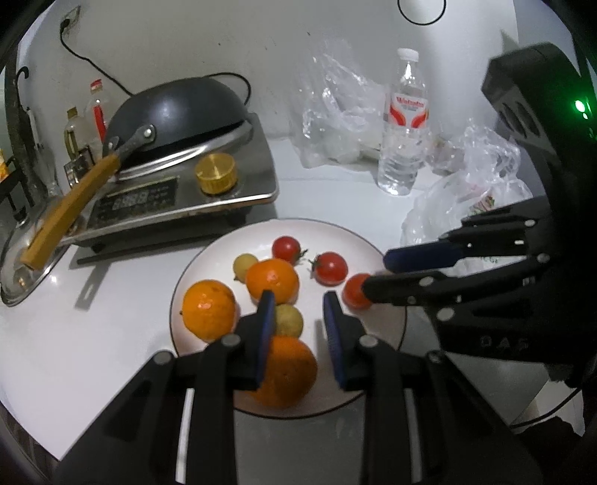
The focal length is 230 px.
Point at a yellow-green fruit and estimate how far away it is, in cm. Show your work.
Pixel: (241, 265)
Opposite edges: (235, 278), (250, 254)
Span in the image = √((250 − 235)² + (278 − 254)²) = 28 px
Actual span ≈ 2.5 cm
Distance from the camera = focal length × actual span / span in the image = 230 × 2.5 / 28 = 20.5 cm
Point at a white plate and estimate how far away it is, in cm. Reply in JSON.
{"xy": [382, 320], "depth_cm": 15.5}
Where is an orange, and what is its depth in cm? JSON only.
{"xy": [291, 368], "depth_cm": 10.4}
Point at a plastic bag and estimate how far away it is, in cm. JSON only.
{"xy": [485, 182], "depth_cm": 24.8}
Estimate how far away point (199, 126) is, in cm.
28.3
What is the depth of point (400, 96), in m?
0.234
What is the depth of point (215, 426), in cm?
4.1
